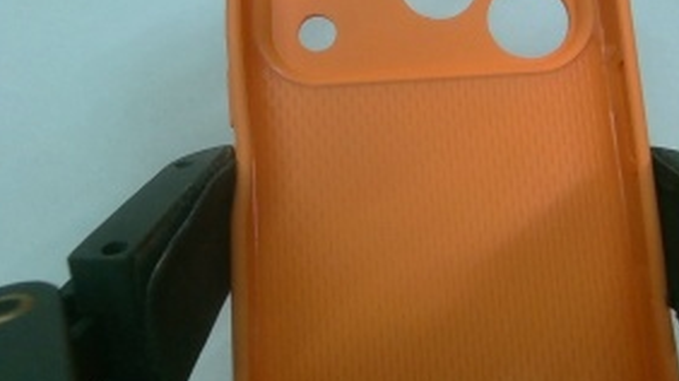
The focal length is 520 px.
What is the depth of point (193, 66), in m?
0.171
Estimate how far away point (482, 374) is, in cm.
8.4
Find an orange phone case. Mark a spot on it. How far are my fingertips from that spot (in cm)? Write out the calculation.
Where the fingertips would meet: at (435, 174), depth ≈ 11.2 cm
Orange phone case: at (449, 276), depth ≈ 8.6 cm
Forward = object depth - fingertip depth = 8.6 - 11.2 = -2.6 cm
Right of the fingertips ≈ 0.0 cm
Down from the fingertips ≈ 1.5 cm
Straight-line distance = √(forward² + right² + down²) = √((-2.6)² + 0.0² + 1.5²) = 3.0 cm
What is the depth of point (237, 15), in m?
0.087
